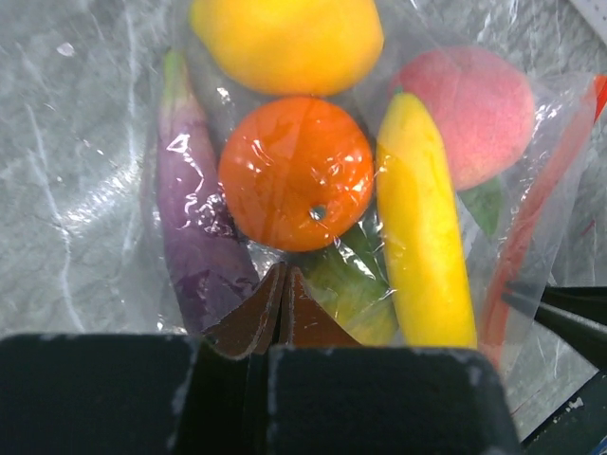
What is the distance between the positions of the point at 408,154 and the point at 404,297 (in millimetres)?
64

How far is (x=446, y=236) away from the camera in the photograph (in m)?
0.161

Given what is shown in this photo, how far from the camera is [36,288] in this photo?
0.200 m

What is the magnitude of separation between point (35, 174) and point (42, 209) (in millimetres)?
18

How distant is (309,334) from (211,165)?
11.2cm

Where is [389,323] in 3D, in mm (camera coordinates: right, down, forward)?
(43, 46, 182)

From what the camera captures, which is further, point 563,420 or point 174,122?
point 563,420

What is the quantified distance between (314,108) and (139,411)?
14.9cm

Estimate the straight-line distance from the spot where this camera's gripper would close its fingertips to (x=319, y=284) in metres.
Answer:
0.038

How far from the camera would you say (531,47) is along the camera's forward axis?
25.2 centimetres

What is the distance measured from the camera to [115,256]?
20.7cm

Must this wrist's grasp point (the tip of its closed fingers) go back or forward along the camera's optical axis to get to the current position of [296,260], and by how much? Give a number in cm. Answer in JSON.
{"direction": "forward", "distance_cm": 3.2}

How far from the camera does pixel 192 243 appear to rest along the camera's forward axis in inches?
6.86

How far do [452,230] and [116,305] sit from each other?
0.185 meters

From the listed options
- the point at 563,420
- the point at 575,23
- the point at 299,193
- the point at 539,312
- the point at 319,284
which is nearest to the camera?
the point at 299,193

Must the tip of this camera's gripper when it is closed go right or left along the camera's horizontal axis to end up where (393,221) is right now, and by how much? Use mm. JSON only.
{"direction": "right", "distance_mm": 47}

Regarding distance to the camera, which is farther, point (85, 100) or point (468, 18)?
point (468, 18)

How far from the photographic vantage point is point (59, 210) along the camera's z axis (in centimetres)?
19.6

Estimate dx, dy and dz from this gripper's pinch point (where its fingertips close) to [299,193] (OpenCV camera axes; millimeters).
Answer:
(5, -33, 10)

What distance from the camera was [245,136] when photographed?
16.0 centimetres

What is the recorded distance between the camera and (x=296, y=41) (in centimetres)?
15.8

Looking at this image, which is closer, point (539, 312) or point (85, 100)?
point (85, 100)

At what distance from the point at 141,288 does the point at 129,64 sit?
0.401ft

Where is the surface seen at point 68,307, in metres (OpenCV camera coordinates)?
(-0.131, 0.043, 0.206)

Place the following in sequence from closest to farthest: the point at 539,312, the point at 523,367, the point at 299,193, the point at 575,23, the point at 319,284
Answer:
the point at 299,193 → the point at 319,284 → the point at 539,312 → the point at 575,23 → the point at 523,367

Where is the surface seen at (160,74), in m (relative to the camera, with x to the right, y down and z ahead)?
(-0.075, -0.083, 0.196)

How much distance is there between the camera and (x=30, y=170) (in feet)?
0.620
